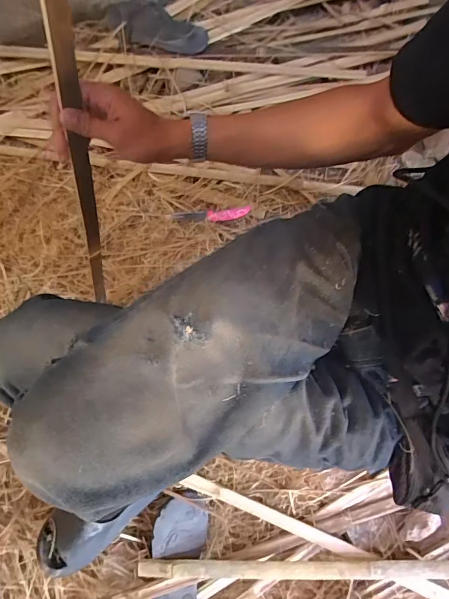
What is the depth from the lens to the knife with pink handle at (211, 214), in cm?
86.8
